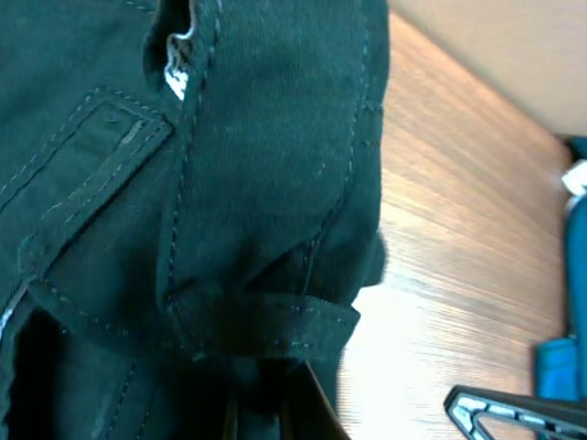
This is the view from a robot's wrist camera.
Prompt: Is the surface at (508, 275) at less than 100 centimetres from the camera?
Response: yes

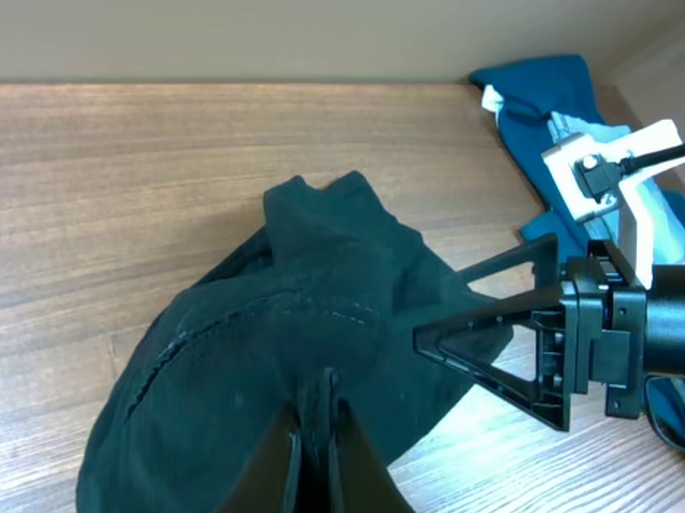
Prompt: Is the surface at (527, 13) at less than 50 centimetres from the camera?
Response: no

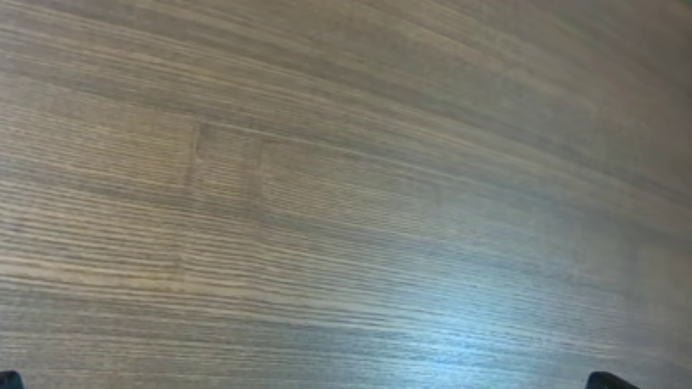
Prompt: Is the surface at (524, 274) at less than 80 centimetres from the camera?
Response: yes

